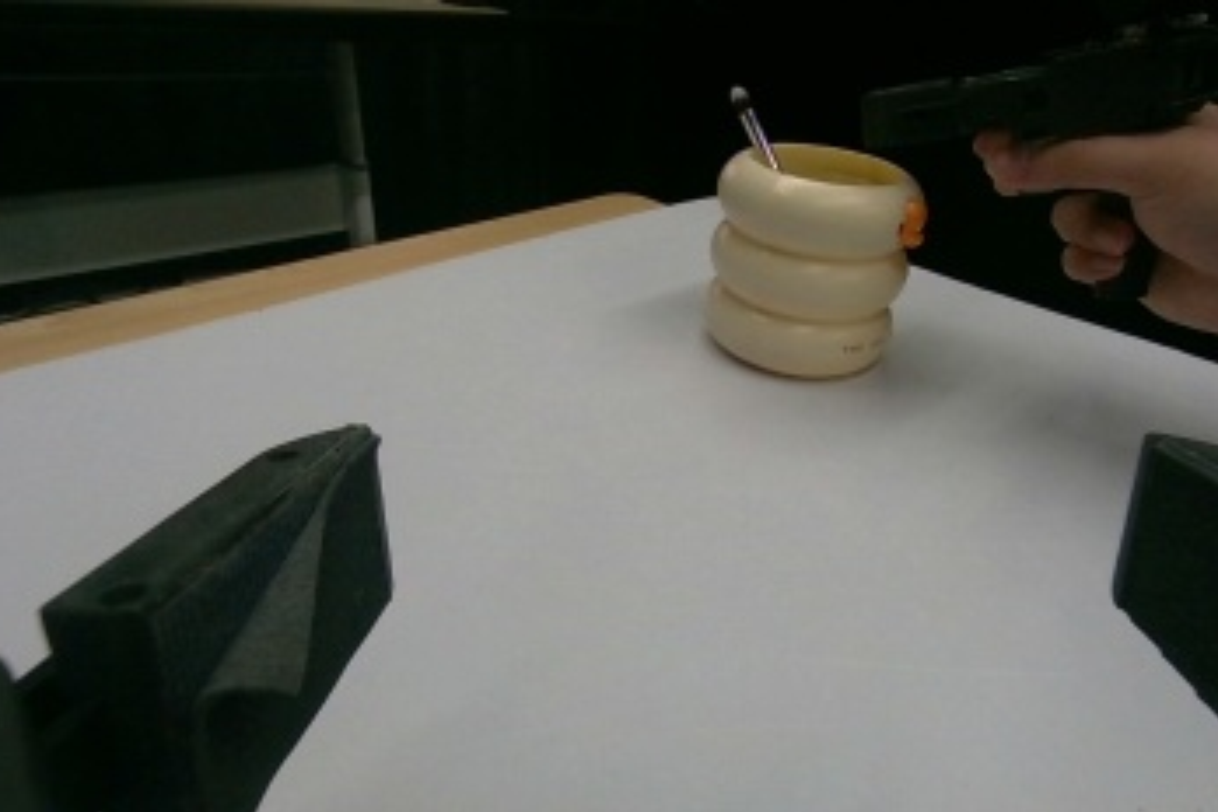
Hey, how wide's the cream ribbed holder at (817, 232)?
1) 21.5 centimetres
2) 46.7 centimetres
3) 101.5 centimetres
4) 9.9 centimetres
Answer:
4) 9.9 centimetres
